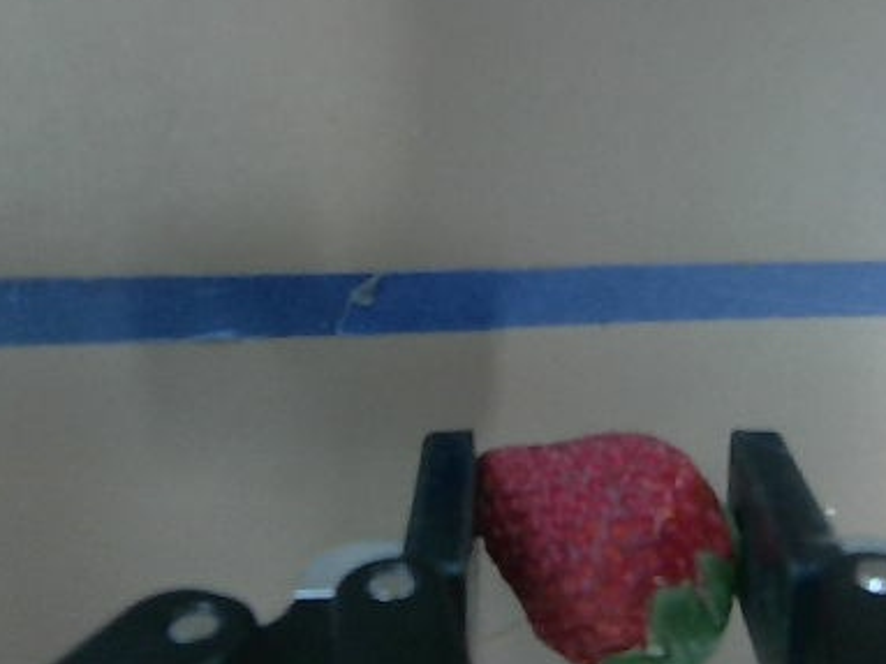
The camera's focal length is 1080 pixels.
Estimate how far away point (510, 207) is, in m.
0.165
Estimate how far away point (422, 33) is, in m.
0.155
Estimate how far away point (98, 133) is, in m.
0.147
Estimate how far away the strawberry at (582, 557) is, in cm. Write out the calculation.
Physical size ≈ 3.2 cm
Edge pixels: (493, 557), (732, 557)
Size in pixels = 732 - 493 = 239 px
Distance from the camera = focal length * physical size / size in pixels = 1080 * 3.2 / 239 = 14.5 cm
